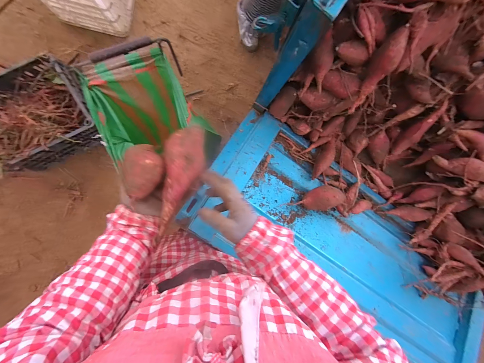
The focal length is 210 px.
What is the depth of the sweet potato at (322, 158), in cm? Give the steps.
Edge pixels: (336, 141), (311, 177)
Real size ≈ 13.1 cm
Size in pixels = √((336 - 311)² + (177 - 141)²) = 44 px
Depth = focal length × real size / size in pixels = 210 × 13.1 / 44 = 62.5 cm
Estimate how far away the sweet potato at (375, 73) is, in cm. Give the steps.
Edge pixels: (408, 24), (349, 113)
Real size ≈ 24.1 cm
Size in pixels = √((408 - 349)² + (113 - 24)²) = 107 px
Depth = focal length × real size / size in pixels = 210 × 24.1 / 107 = 47.3 cm
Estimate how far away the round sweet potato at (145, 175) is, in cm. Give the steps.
Edge pixels: (141, 144), (141, 199)
Real size ≈ 10.6 cm
Size in pixels = 199 - 144 = 55 px
Depth = focal length × real size / size in pixels = 210 × 10.6 / 55 = 40.5 cm
